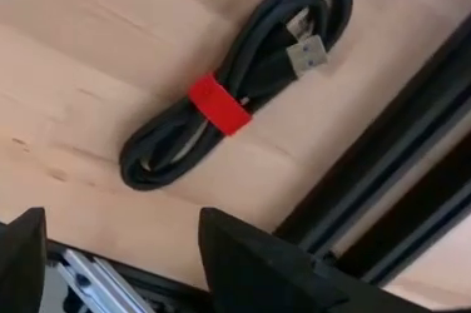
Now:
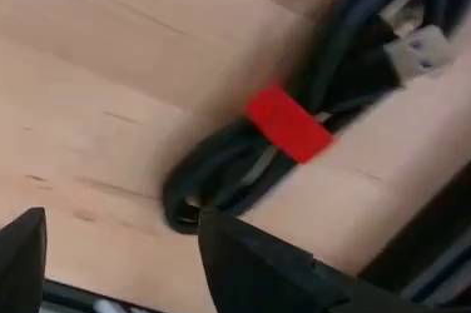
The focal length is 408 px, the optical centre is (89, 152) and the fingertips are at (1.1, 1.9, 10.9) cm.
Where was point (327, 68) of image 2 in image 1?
[244, 62]
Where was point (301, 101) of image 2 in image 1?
[226, 87]
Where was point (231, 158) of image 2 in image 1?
[174, 130]
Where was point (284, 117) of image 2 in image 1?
[216, 99]
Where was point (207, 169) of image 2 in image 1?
[156, 138]
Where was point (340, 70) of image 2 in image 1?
[253, 64]
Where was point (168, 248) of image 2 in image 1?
[125, 206]
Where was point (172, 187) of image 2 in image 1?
[128, 151]
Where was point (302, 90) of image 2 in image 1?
[226, 79]
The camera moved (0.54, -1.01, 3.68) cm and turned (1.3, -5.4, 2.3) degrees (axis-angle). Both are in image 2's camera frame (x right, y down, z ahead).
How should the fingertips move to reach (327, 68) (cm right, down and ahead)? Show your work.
Match in image 1: (244, 62)
Lens distortion: small
Corrected for the turn = (244, 62) rotated by (-1.3, 5.4, -2.3) degrees = (285, 61)
Shift in x = 285 - 327 = -42 px
Pixels from centre = 285 - 89 = 196 px
Depth = (focal length * move right - pixels from centre * move ahead) / shift = (408 * 0.54 - 196 * 3.68) / (-42) = (220.32 - 721.28) / (-42) = -500.96 / (-42) = 11.9 cm
Right of the camera = (x - centre x) * depth / focal length = (327 - 89) * 11.9 / 408 = 6.9 cm
Down from the camera = (y - centre y) * depth / focal length = (68 - 152) * 11.9 / 408 = -2.5 cm
Offset = (right, down, depth) - fingertips = (6.9, -2.5, 11.9) - (1.1, 1.9, 10.9) = (5.8, -4.4, 1.0) cm
Between the fingers? no
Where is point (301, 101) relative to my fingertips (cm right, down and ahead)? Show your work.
Match in image 1: (226, 87)
Lens distortion: small
Corrected for the turn = (226, 87) rotated by (-1.3, 5.4, -2.3) degrees = (267, 88)
Shift in x = 267 - 301 = -34 px
Pixels from centre = 267 - 89 = 178 px
Depth = (focal length * move right - pixels from centre * move ahead) / shift = (408 * 0.54 - 178 * 3.68) / (-34) = (220.32 - 655.04) / (-34) = -434.72 / (-34) = 12.8 cm
Right of the camera = (x - centre x) * depth / focal length = (301 - 89) * 12.8 / 408 = 6.7 cm
Down from the camera = (y - centre y) * depth / focal length = (101 - 152) * 12.8 / 408 = -1.6 cm
Offset = (right, down, depth) - fingertips = (6.7, -1.6, 12.8) - (1.1, 1.9, 10.9) = (5.6, -3.5, 1.9) cm
Between the fingers? no
